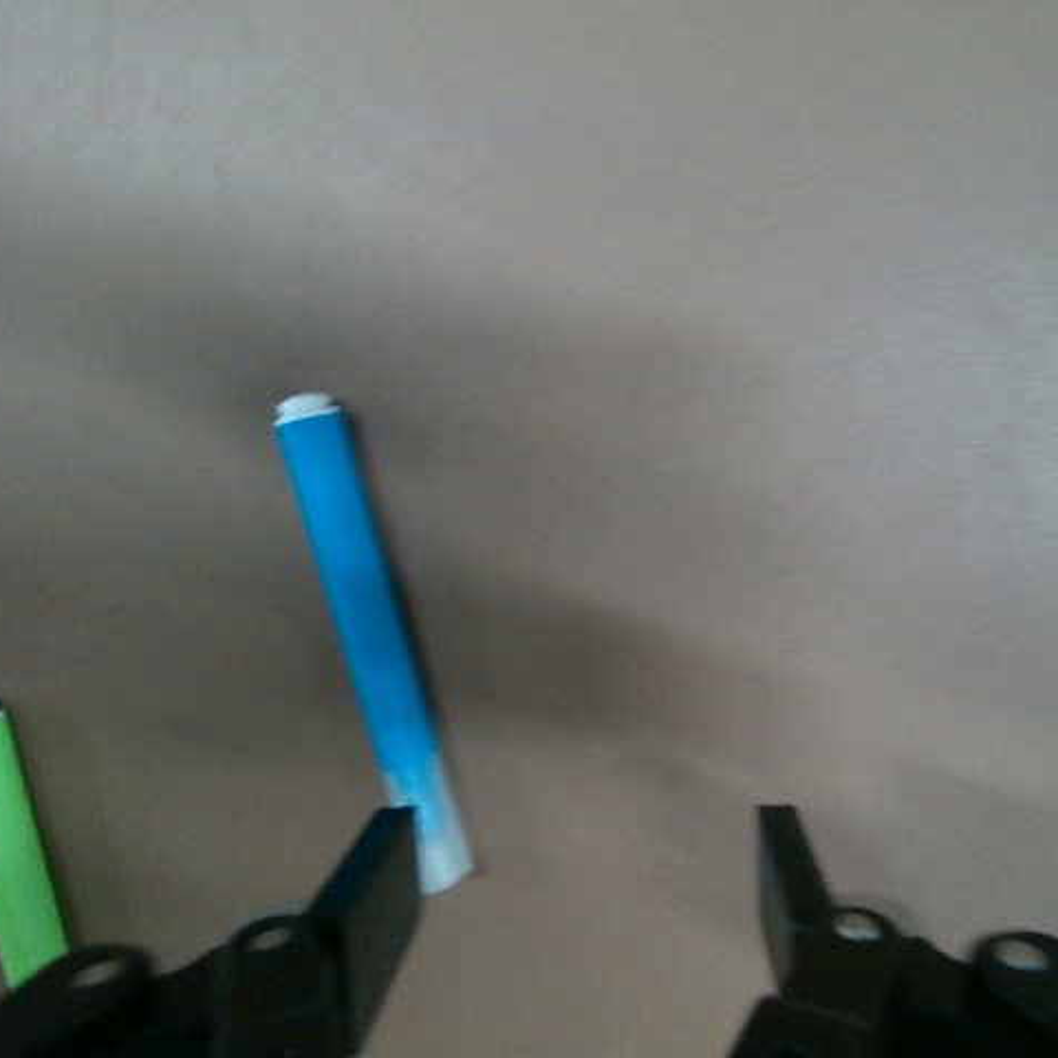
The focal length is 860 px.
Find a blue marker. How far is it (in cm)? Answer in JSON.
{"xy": [311, 424], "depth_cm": 20.5}
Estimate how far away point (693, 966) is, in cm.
23.3
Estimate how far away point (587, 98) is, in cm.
19.8
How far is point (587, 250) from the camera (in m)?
0.204
